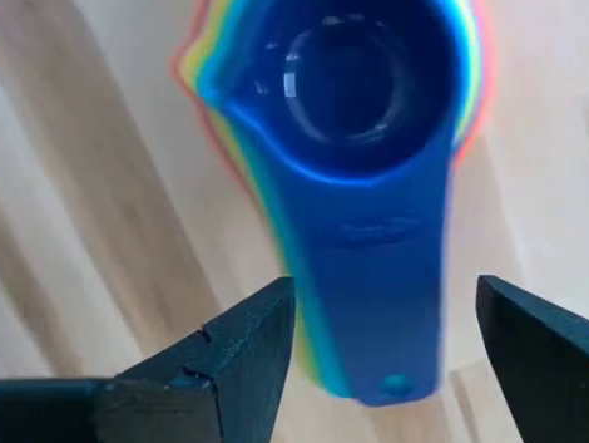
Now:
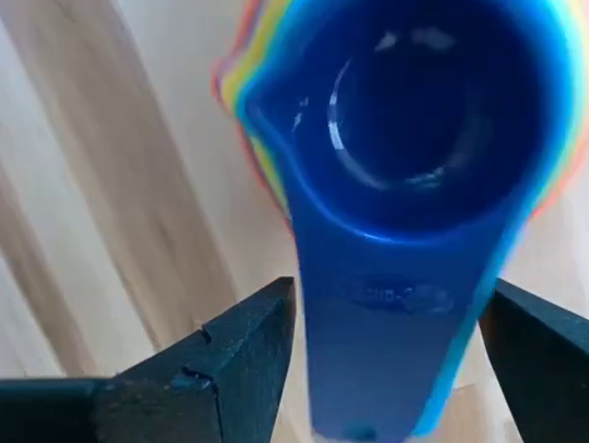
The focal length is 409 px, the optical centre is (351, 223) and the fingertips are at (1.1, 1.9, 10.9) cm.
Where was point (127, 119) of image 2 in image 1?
[91, 108]
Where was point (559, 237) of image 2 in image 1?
[487, 200]
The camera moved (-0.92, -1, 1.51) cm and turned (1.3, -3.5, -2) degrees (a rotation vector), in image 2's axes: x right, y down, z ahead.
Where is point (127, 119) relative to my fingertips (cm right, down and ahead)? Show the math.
Same point in image 1: (91, 108)
Lens distortion: small
Without the rotation = (91, 108) rotated by (-1.3, 3.5, 2) degrees = (130, 114)
Disparity in y = 114 - 119 = -5 px, too small to triangulate
Depth by eye ~ 15.5 cm
Right of the camera = (x - centre x) * depth / focal length = (127 - 351) * 15.5 / 409 = -8.5 cm
Down from the camera = (y - centre y) * depth / focal length = (119 - 223) * 15.5 / 409 = -3.9 cm
Offset = (right, down, depth) - fingertips = (-8.5, -3.9, 15.5) - (1.1, 1.9, 10.9) = (-9.6, -5.8, 4.6) cm
Between the fingers? no
